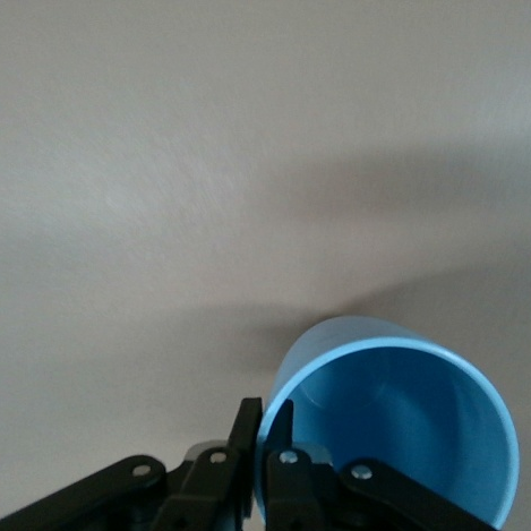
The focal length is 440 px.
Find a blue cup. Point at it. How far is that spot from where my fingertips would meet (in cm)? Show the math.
Where the fingertips would meet: pixel (264, 442), depth ≈ 16.4 cm
Blue cup: pixel (377, 391), depth ≈ 22.5 cm
Forward = object depth − fingertip depth = 22.5 − 16.4 = 6.1 cm
Right of the fingertips ≈ 5.4 cm
Down from the fingertips ≈ -0.4 cm
Total distance = √(forward² + right² + down²) = √(6.1² + 5.4² + (-0.4)²) = 8.2 cm
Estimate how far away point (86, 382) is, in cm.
24.5
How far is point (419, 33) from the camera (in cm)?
20.6
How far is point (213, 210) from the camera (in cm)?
22.4
